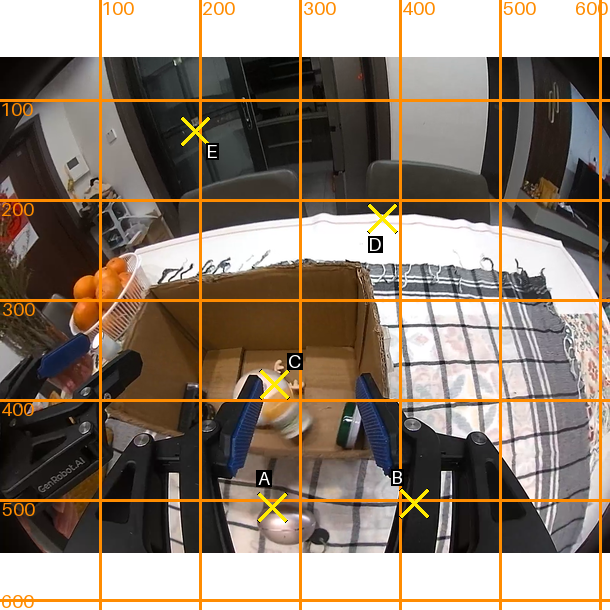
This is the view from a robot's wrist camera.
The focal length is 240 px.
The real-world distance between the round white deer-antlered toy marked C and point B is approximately 219 millimetres.
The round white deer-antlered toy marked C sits 250 millimetres from the camera.
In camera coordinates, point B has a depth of 42 millimetres.
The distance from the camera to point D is 489 millimetres.
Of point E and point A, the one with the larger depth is point E.
